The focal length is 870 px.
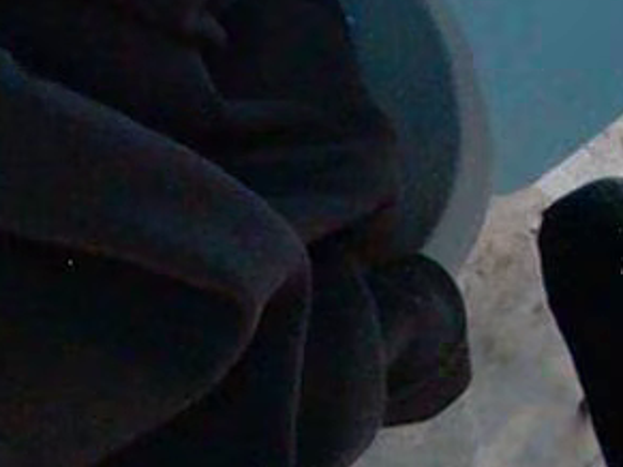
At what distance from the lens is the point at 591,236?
95 mm

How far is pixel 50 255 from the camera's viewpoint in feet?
0.482

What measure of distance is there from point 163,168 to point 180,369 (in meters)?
0.037

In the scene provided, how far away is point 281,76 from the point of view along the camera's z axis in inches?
9.21

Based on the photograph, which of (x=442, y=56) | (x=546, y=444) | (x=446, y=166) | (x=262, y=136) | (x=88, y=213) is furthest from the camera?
(x=546, y=444)

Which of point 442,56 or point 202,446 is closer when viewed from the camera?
point 202,446

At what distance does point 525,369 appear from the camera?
1064 millimetres

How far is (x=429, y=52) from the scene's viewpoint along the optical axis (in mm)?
346

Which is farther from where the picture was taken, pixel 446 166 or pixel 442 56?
pixel 442 56

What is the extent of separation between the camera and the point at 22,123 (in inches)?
5.57

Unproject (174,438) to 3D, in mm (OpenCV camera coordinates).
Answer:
(-26, 39, 165)

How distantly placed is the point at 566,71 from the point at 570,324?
1.204ft

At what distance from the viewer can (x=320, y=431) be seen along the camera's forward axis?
0.183 meters

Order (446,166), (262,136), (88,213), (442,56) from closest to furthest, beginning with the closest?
1. (88,213)
2. (262,136)
3. (446,166)
4. (442,56)

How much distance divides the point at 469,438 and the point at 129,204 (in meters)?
0.881

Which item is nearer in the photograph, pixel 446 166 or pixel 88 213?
pixel 88 213

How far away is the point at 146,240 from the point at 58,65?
44 mm

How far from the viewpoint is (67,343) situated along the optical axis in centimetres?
14.7

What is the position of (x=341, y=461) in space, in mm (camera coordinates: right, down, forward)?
(6, 48, 189)

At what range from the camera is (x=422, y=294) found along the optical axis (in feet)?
0.772

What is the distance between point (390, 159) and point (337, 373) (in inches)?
3.09

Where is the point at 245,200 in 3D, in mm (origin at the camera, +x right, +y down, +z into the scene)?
(-13, -6, 168)

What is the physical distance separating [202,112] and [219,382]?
0.207 ft
